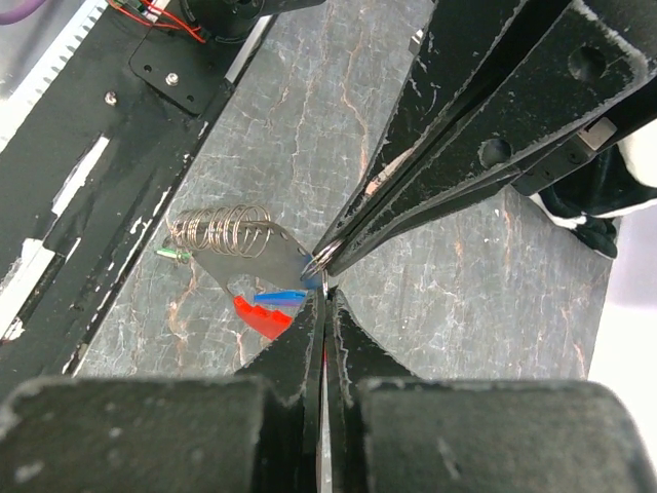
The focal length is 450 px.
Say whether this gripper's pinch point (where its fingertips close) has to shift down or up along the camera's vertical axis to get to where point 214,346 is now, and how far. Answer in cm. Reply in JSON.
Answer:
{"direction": "down", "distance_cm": 7.2}

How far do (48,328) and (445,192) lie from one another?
0.320m

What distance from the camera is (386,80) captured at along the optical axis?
0.520 meters

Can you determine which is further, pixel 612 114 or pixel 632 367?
pixel 632 367

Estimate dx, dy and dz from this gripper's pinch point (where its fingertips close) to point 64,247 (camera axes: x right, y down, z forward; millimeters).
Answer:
(-200, -17, 186)

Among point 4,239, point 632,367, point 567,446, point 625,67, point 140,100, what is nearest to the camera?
point 567,446

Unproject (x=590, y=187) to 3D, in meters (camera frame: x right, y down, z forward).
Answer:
(0.331, -0.074, 0.555)

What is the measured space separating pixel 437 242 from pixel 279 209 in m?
0.219

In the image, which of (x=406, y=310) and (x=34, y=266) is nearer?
(x=34, y=266)

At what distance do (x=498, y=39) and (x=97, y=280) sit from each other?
33.8 cm

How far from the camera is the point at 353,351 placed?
0.297ft

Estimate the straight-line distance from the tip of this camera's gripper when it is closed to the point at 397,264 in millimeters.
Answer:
373

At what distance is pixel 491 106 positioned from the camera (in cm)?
11.3

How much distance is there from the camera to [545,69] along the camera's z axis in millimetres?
99

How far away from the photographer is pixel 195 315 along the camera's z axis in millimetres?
387

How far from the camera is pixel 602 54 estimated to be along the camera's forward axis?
0.090 m

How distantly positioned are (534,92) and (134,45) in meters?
0.361

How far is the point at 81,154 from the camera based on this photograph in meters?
0.342

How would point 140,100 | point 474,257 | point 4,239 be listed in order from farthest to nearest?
point 474,257 > point 140,100 > point 4,239

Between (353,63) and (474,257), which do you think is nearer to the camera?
(353,63)

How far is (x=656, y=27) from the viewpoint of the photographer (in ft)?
0.277

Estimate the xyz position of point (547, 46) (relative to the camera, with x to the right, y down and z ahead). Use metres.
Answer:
(0.047, -0.043, 0.095)

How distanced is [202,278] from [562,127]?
33.6 cm

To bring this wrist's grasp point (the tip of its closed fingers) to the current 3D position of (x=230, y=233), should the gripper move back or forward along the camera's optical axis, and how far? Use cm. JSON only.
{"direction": "forward", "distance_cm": 5.2}

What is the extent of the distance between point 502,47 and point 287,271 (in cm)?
11.0

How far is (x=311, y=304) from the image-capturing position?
0.125 metres

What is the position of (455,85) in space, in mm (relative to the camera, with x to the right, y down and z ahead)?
(34, -43, 118)
